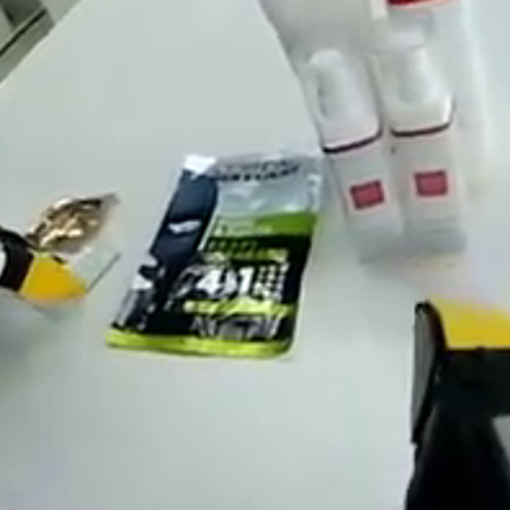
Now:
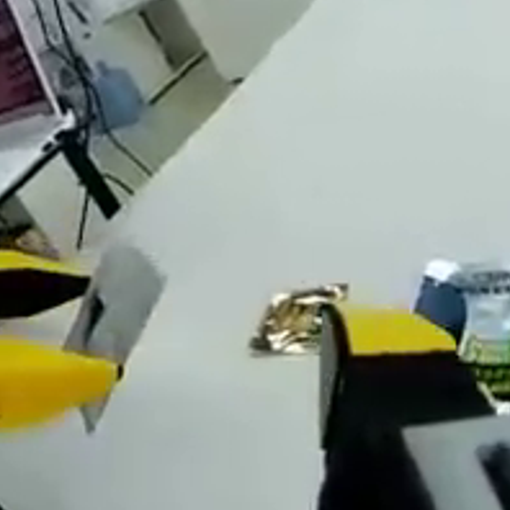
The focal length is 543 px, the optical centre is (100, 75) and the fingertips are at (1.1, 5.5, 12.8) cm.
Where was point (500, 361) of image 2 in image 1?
[245, 234]
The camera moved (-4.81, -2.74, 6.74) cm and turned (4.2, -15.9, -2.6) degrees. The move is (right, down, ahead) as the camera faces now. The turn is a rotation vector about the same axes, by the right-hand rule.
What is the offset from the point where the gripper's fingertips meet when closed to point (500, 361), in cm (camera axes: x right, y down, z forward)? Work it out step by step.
Same point in image 1: (245, 234)
Lens distortion: too large to triangulate
Estimated depth ≈ 19.5 cm
Right of the camera ≈ 20.9 cm
Down from the camera ≈ 14.9 cm
Offset = (right, down, depth) - fingertips = (20.9, 14.9, 19.5) - (1.1, 5.5, 12.8) = (19.8, 9.4, 6.7) cm
Between the fingers? no
